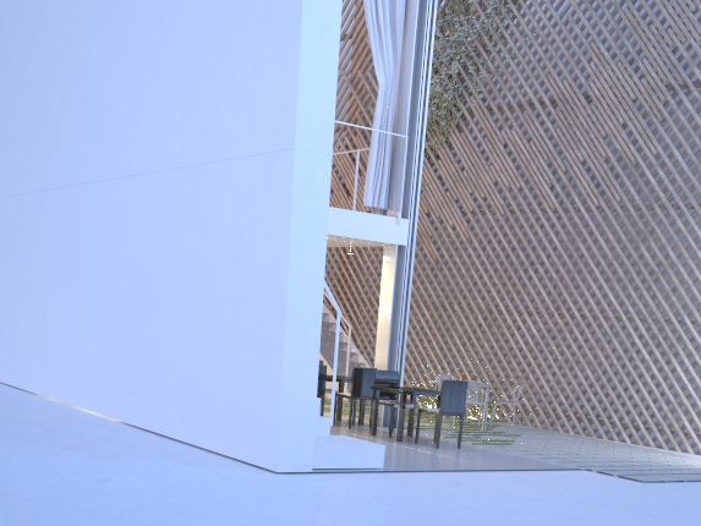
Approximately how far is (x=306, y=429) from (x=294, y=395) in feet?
0.57

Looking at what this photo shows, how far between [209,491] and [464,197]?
578cm

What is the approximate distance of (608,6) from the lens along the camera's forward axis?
871cm

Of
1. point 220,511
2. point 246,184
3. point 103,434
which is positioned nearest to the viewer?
point 220,511

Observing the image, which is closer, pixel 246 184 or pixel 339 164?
pixel 246 184

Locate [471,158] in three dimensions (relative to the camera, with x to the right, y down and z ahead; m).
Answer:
(1.03, -0.81, 9.53)

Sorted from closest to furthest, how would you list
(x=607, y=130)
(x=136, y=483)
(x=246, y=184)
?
(x=136, y=483) < (x=246, y=184) < (x=607, y=130)

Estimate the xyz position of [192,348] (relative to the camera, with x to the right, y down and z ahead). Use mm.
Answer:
(-837, 428, 5602)

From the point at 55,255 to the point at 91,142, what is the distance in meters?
0.94

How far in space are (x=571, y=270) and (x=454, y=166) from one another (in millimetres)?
1661

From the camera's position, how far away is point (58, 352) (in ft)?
24.3

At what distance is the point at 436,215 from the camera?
9.82 meters

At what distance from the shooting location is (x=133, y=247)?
248 inches

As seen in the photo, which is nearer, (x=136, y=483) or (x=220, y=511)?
(x=220, y=511)

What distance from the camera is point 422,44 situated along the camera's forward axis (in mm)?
7586

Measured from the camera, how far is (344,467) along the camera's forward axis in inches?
199

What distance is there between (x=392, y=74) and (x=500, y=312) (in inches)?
94.8

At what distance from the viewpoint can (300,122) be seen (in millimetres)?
4860

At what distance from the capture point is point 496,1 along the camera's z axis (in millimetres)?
9524

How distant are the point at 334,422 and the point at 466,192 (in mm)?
2840

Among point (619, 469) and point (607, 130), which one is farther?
point (607, 130)

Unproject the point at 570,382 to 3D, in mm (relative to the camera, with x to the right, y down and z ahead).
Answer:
(1790, 908, 8453)

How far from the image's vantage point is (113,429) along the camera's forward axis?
237 inches
